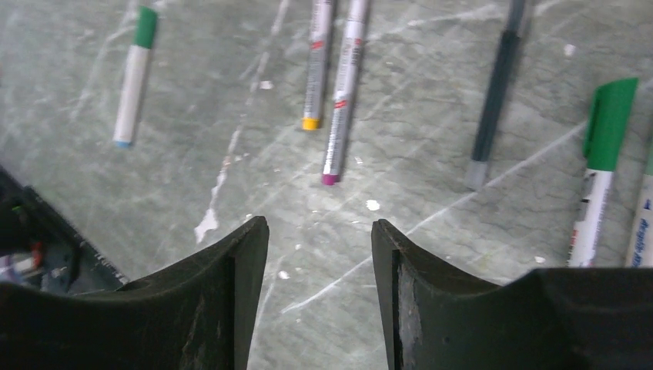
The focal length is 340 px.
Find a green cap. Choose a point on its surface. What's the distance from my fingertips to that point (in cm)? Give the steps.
Where the fingertips would meet: at (319, 225), depth ≈ 14.9 cm
Green cap: at (615, 94), depth ≈ 14.8 cm
Forward = object depth - fingertip depth = 14.8 - 14.9 = -0.1 cm
Right of the fingertips ≈ 13.3 cm
Down from the fingertips ≈ -5.9 cm
Total distance = √(forward² + right² + down²) = √((-0.1)² + 13.3² + (-5.9)²) = 14.6 cm
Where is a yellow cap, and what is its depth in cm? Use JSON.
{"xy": [309, 122], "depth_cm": 21.7}
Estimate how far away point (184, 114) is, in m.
0.273
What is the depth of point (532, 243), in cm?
18.1
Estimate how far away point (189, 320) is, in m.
0.071
